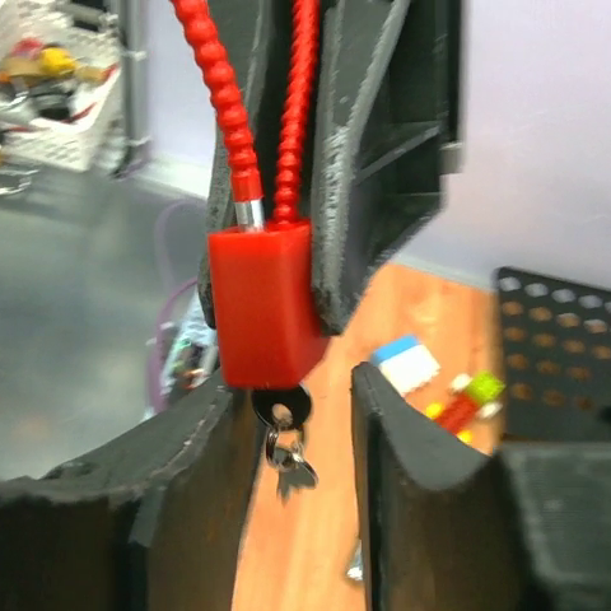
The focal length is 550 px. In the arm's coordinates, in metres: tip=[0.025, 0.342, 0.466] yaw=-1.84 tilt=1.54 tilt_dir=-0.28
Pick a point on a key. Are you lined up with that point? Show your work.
Key: pixel (280, 411)
Going straight down, the gripper lands at: (302, 368)
Gap right in the picture ≈ -0.007 m
Gap up in the picture ≈ -0.022 m
Picture right, in the arm's axes = (cos(yaw), sin(yaw)) = (cos(-1.84), sin(-1.84)) = (-0.266, -0.964)
Picture up, in the arm's axes = (-sin(yaw), cos(yaw)) = (0.964, -0.266)
Move = gap right × picture right + gap up × picture up = -0.007 × (-0.266, -0.964) + (-0.022) × (0.964, -0.266) = (-0.019, 0.013) m
Goal = tip + move = (0.025, 0.342) + (-0.019, 0.013) = (0.006, 0.355) m
Length of the move = √((-0.019)² + 0.013²) = 0.023 m
Lined up (within 0.02 m)? 0.023 ≥ 0.02, so no
